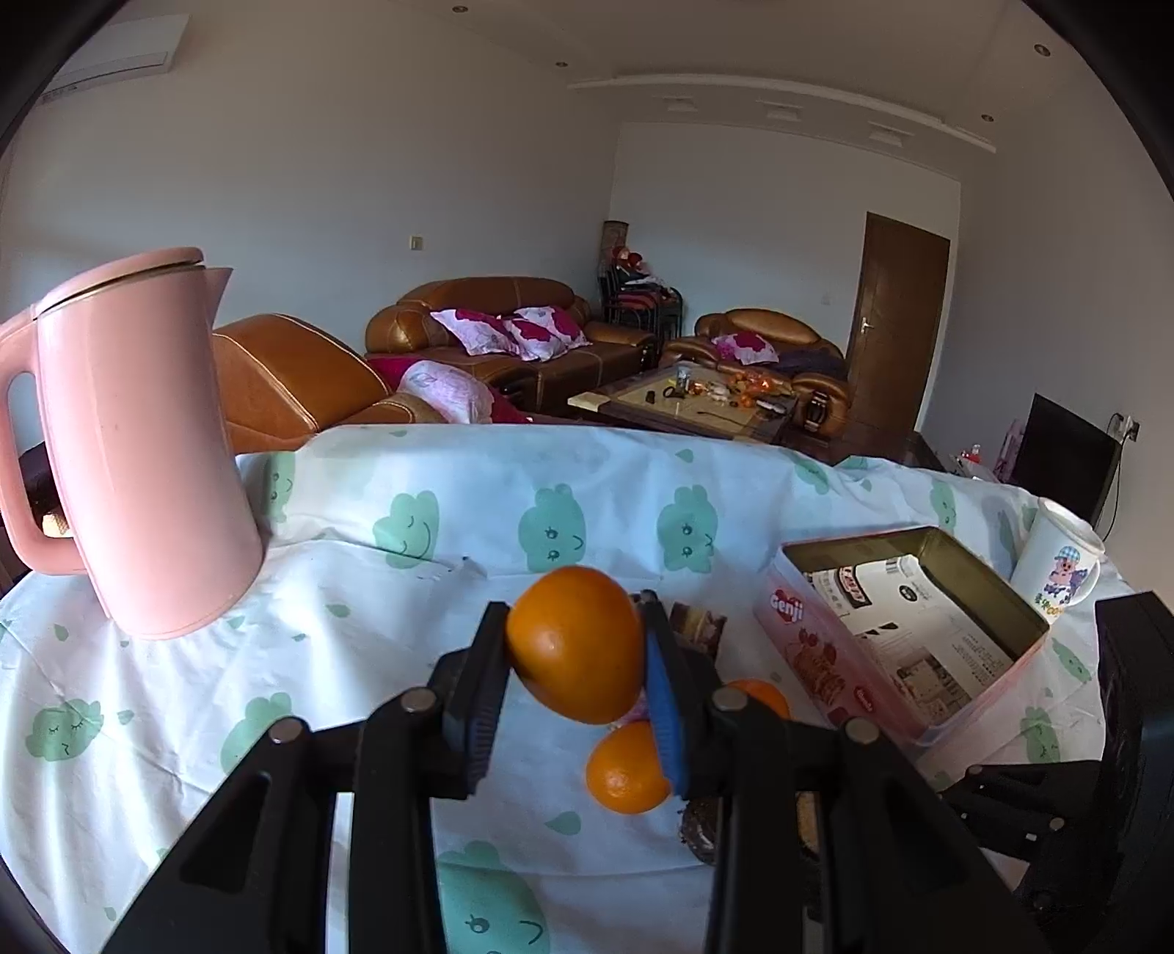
<question>A point further along the ray from the orange @ column 572, row 630 past the pink kettle @ column 189, row 561 lies on which side of the pink kettle @ column 189, row 561, left or right?</question>
<answer>left</answer>
<question>To drag the orange @ column 572, row 630 away from the pink kettle @ column 189, row 561, should I pull it rightward in the picture?</question>
<answer>yes</answer>
<question>If two balls were rolled at equal speed straight from the camera, one to the pink kettle @ column 189, row 561 and one to the orange @ column 572, row 630, which object would be hit first, the orange @ column 572, row 630 or the pink kettle @ column 189, row 561?</question>
<answer>the orange</answer>
